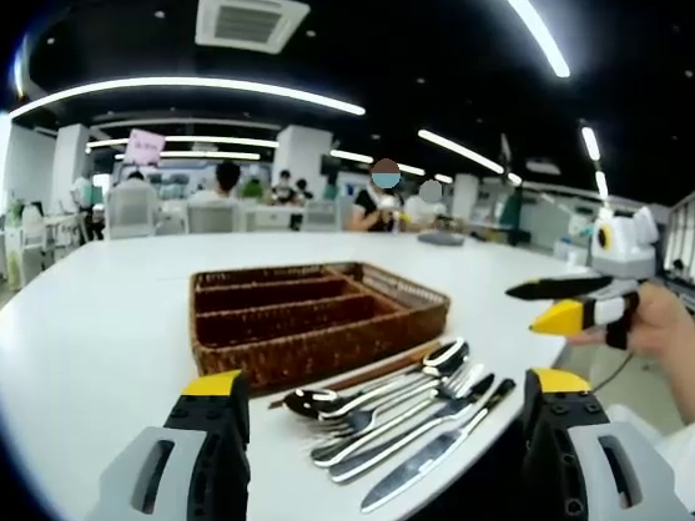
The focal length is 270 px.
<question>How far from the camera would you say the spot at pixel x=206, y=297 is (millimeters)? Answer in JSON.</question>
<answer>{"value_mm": 337}</answer>
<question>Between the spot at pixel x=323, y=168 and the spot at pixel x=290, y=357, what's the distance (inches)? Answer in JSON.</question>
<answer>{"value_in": 164.3}</answer>
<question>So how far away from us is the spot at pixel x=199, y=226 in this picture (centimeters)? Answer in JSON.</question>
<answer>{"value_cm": 173.1}</answer>
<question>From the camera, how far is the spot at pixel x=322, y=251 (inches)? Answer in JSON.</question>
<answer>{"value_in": 34.4}</answer>
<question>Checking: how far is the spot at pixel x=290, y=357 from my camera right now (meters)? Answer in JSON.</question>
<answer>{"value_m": 0.238}</answer>
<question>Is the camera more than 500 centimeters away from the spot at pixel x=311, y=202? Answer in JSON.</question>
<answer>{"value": false}</answer>
